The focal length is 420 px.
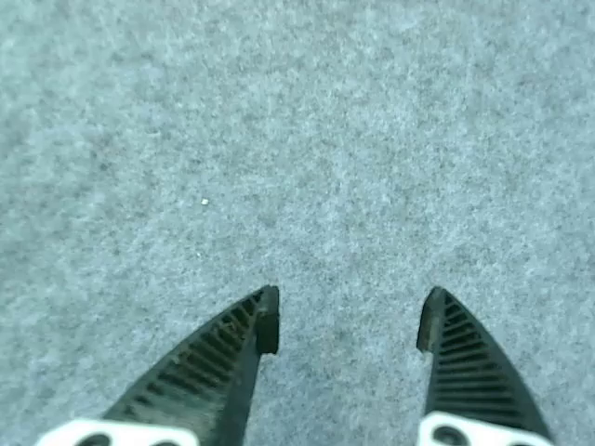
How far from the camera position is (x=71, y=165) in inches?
5.21

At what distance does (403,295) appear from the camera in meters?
0.15

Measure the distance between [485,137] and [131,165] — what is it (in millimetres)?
136

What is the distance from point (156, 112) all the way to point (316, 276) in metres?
0.08

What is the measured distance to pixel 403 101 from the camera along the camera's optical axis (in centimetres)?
16.6

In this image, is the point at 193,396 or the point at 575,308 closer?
the point at 193,396

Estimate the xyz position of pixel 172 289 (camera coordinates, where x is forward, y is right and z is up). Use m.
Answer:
(0.134, -0.043, -0.021)

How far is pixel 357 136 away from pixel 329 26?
0.146 feet

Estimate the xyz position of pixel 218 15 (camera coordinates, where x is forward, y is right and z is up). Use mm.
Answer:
(152, -32, 75)

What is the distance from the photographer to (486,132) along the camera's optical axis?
173mm

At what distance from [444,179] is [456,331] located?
0.251ft

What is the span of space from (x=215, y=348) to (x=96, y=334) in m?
0.05

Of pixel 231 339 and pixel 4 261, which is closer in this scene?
pixel 231 339

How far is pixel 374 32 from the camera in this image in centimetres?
16.7

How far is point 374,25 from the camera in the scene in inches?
6.59

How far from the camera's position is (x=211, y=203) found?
0.14 m

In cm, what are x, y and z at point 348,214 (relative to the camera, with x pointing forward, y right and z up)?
(15.3, 1.5, 0.3)

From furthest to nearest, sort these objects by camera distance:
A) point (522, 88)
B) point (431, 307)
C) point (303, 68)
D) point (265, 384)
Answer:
point (522, 88), point (303, 68), point (265, 384), point (431, 307)

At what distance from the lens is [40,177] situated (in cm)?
13.0

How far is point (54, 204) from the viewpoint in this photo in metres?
0.13

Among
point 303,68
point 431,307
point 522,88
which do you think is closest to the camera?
point 431,307

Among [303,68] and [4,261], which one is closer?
[4,261]

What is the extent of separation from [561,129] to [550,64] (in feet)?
0.10
